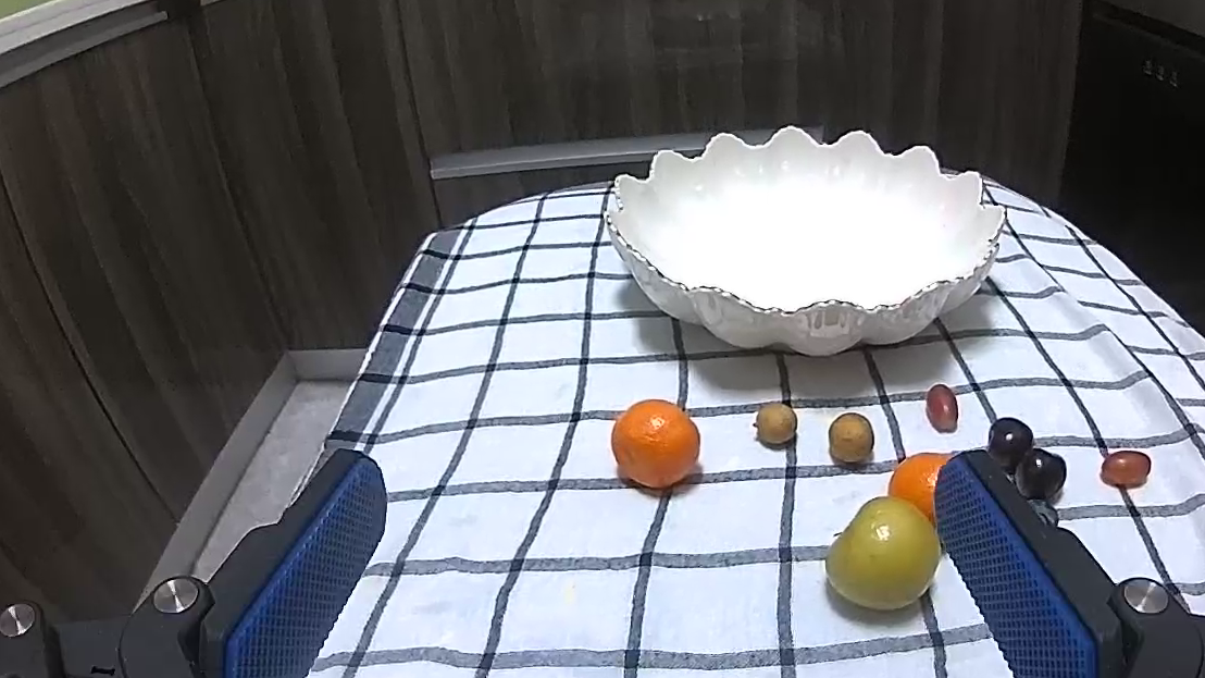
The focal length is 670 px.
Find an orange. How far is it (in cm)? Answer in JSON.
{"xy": [653, 435], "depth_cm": 31.1}
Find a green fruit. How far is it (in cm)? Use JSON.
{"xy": [882, 563], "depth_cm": 22.8}
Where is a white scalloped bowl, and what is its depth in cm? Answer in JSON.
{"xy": [797, 244], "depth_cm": 53.0}
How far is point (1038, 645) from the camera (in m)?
0.07
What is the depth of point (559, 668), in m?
0.23
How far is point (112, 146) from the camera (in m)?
0.66
